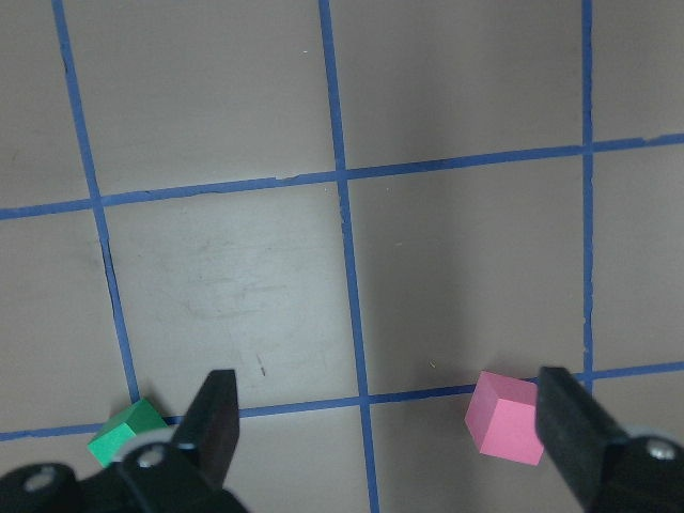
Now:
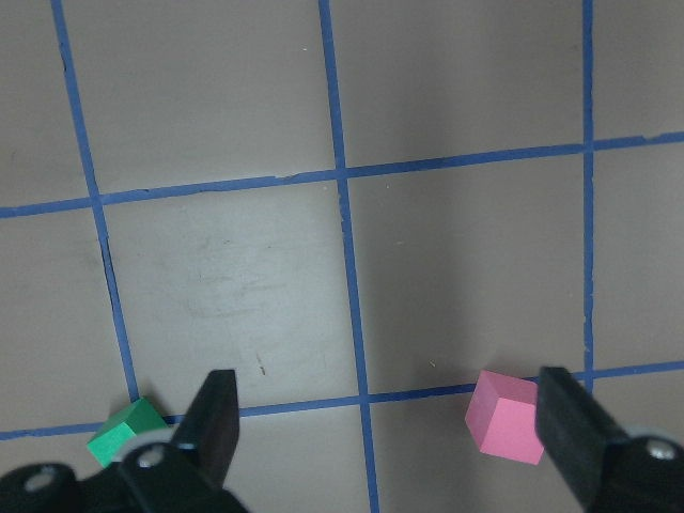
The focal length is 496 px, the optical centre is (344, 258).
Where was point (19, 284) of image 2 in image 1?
[20, 285]
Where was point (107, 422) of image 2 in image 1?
[107, 423]
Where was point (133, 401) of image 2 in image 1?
[133, 402]
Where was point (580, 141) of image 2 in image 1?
[580, 143]
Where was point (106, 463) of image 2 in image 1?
[106, 463]
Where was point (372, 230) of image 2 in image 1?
[372, 231]
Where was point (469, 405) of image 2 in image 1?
[469, 406]
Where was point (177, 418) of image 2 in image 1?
[178, 419]
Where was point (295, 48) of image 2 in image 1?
[295, 50]
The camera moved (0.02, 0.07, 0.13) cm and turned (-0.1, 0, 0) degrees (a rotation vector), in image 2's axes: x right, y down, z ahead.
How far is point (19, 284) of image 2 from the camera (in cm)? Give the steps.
Same point in image 1: (20, 285)
Lens distortion: small
With the camera's turn undone = (20, 285) rotated by (0.1, 0, 0) degrees = (20, 284)
Disparity in x = 20 - 19 = 1 px, too small to triangulate
Estimated depth: about 48.6 cm
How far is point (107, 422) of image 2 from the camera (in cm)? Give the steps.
Same point in image 1: (107, 423)
Lens distortion: small
With the camera's turn undone = (107, 423) rotated by (0.1, 0, 0) degrees = (107, 422)
Disparity in x = 107 - 107 = 0 px, too small to triangulate
Estimated depth: about 50.5 cm
